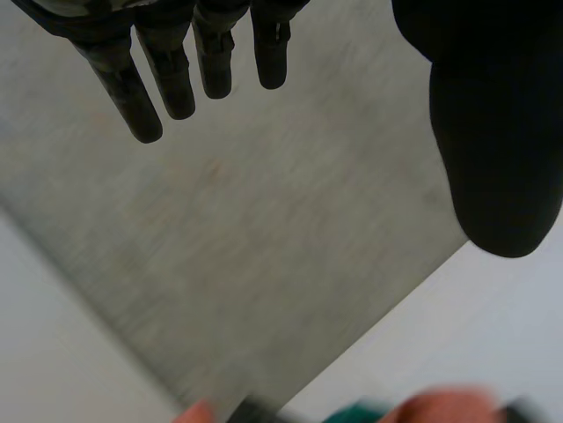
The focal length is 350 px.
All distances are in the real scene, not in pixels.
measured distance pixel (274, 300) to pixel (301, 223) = 14.5 centimeters
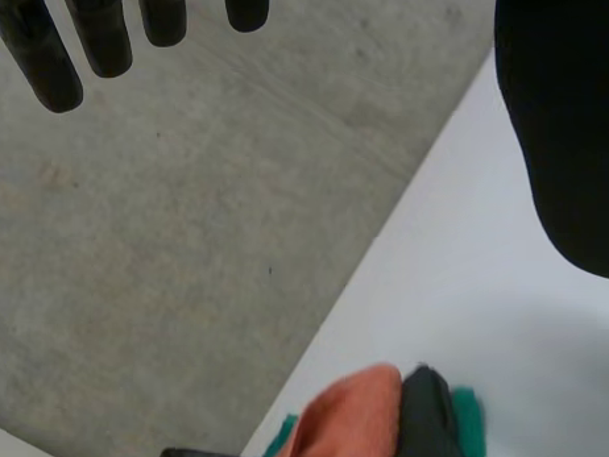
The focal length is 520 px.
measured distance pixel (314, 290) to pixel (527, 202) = 34.3 centimeters
